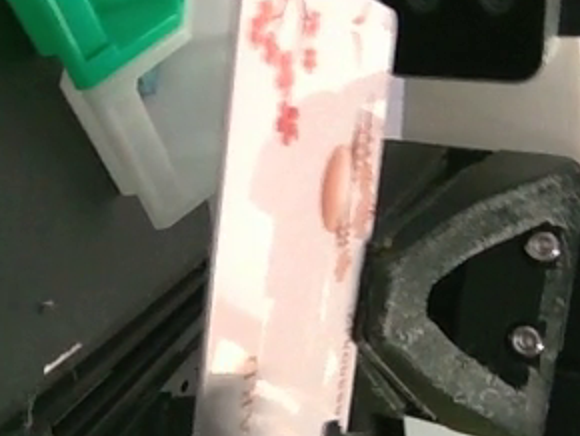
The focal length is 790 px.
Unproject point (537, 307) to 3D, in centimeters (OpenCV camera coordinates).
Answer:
(5.2, 1.9, 17.6)

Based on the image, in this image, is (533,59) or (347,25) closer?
(347,25)

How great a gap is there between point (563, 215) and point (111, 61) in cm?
27.8

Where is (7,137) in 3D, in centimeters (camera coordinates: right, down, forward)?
(-13.7, -3.9, 36.6)

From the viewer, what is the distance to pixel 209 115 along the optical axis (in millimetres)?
533

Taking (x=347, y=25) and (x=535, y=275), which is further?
(x=535, y=275)

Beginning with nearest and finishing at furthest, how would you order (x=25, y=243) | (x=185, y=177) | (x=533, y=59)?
(x=533, y=59) → (x=25, y=243) → (x=185, y=177)

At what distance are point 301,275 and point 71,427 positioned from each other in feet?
1.053

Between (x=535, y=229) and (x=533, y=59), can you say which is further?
(x=533, y=59)

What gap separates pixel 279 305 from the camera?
10.3 centimetres

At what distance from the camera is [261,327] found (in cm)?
9.9

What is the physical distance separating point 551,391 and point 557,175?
0.164ft

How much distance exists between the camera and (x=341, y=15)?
0.349 ft

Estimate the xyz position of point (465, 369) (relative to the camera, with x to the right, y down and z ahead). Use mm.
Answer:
(32, 28, 154)

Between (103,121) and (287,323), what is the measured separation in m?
0.331

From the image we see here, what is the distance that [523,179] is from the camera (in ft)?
0.540

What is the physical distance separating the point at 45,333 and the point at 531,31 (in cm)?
27.4

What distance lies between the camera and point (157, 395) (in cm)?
48.3

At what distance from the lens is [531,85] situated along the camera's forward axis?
8.01 inches

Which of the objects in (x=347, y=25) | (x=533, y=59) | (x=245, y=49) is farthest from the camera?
(x=533, y=59)

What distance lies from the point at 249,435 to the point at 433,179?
89 mm

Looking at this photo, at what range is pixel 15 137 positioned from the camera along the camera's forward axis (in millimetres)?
373

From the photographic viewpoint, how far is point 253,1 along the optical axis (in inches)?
3.34
